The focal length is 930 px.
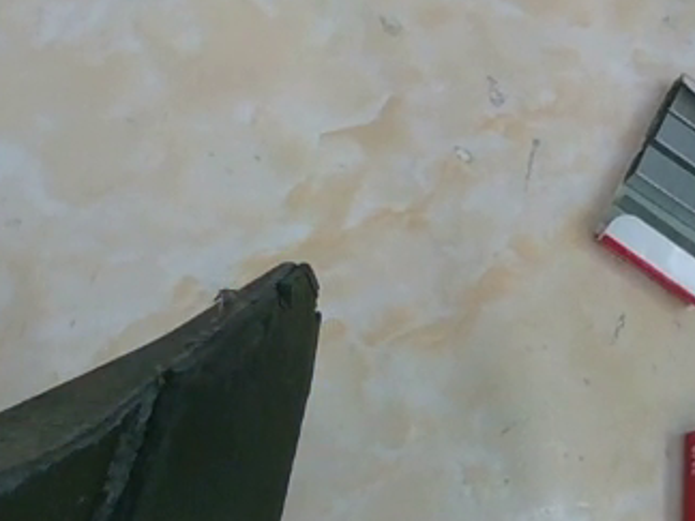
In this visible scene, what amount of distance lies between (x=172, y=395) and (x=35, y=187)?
0.528ft

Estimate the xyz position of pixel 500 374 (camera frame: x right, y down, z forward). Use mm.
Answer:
(42, 31, 255)

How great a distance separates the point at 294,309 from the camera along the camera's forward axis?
5.59 inches

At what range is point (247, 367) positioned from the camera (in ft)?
0.400

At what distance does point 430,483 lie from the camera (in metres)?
0.243

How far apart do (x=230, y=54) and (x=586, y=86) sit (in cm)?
11.2

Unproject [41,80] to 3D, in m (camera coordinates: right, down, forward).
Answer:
(-0.077, -0.047, 0.256)

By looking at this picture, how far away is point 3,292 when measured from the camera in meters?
0.237

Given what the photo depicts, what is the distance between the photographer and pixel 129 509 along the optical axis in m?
0.092

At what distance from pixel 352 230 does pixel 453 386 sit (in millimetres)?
51

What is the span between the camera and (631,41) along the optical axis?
0.304m

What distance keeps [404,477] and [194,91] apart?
0.117 metres

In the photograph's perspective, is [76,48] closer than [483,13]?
Yes

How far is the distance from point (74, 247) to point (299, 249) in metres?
0.054

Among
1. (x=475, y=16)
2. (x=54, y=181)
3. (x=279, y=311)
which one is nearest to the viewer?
(x=279, y=311)

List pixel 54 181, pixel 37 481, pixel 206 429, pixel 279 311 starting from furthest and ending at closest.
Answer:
pixel 54 181
pixel 279 311
pixel 206 429
pixel 37 481

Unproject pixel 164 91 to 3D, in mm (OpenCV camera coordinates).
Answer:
(-48, -46, 262)

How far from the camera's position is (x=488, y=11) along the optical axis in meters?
0.294

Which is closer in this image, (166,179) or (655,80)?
(166,179)

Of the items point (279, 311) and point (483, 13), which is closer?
point (279, 311)

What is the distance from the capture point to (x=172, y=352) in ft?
0.366

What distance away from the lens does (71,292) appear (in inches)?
9.47
